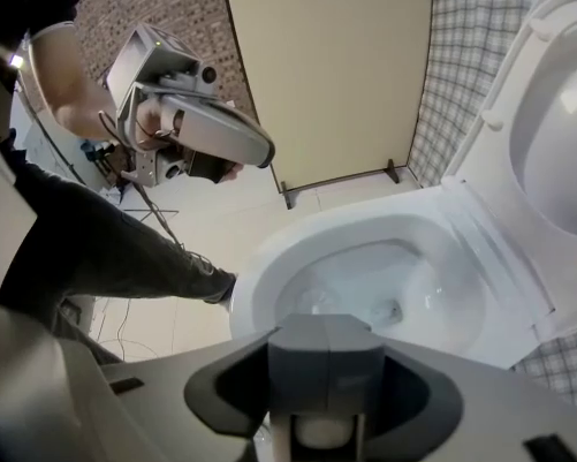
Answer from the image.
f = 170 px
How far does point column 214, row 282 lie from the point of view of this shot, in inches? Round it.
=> approx. 24 inches
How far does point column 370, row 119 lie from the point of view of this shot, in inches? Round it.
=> approx. 30 inches
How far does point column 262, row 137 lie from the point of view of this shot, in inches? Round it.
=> approx. 5 inches
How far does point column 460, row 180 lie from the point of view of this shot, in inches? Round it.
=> approx. 10 inches
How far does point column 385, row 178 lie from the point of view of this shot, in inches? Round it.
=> approx. 39 inches
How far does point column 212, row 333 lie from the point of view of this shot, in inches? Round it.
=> approx. 26 inches
